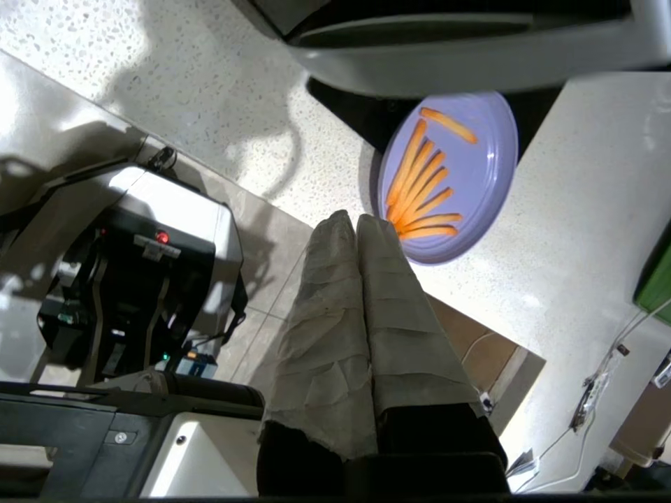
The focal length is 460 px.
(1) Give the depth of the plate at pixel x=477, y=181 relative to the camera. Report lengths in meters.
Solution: 0.52 m
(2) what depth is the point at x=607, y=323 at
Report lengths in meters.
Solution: 0.90 m
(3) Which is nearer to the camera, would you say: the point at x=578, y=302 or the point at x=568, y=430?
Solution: The point at x=578, y=302
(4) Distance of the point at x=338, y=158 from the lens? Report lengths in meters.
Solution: 0.43 m
